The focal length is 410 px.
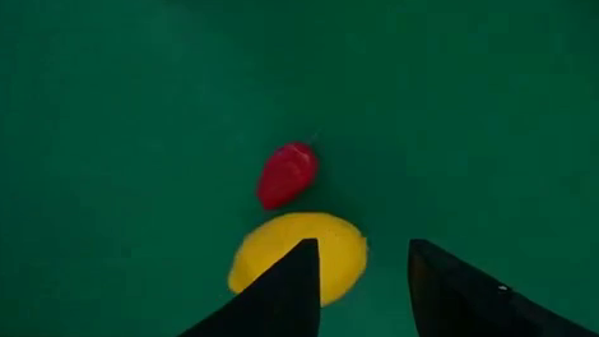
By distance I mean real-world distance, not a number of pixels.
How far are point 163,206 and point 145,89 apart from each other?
0.067 meters

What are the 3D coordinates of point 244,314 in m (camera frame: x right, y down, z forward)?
(-0.009, 0.023, 0.066)

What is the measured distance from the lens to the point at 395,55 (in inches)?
8.96

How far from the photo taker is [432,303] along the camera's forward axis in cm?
8.5

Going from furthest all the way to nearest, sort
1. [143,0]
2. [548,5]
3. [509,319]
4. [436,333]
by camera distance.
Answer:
1. [143,0]
2. [548,5]
3. [436,333]
4. [509,319]

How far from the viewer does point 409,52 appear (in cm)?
22.7

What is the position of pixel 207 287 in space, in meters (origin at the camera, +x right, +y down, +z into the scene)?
(-0.054, 0.070, 0.245)

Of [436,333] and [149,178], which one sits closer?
[436,333]

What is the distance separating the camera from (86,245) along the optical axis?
25.4 cm

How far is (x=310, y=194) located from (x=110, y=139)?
4.74 inches

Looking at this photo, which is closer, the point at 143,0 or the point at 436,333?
the point at 436,333

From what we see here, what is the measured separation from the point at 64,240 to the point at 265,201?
129mm

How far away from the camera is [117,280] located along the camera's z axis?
252mm

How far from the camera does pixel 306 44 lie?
0.766 feet

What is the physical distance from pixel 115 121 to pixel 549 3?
25.0cm

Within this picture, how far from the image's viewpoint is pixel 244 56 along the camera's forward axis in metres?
0.238

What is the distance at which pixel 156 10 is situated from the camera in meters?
0.244

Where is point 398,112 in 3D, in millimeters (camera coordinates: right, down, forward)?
(55, -31, 228)

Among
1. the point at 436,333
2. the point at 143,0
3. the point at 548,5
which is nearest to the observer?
the point at 436,333

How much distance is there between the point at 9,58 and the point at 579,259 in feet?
1.133

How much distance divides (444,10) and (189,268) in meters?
0.204

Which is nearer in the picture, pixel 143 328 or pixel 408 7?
pixel 408 7

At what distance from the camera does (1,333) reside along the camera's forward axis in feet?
0.859
